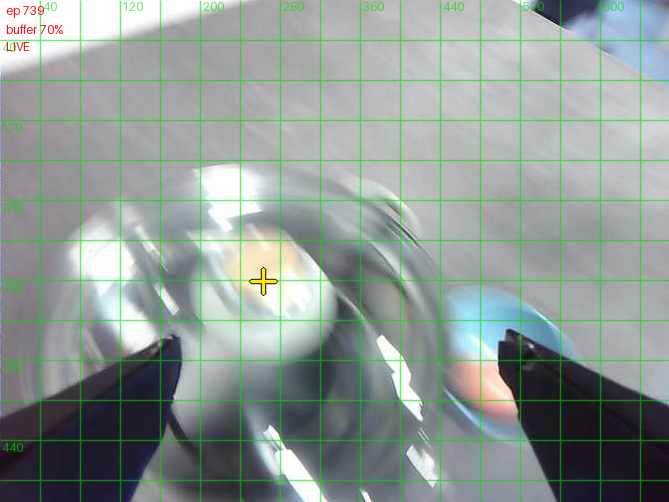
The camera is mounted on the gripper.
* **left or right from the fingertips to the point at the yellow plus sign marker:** left
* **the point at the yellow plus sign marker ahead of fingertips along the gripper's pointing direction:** 3.9 inches
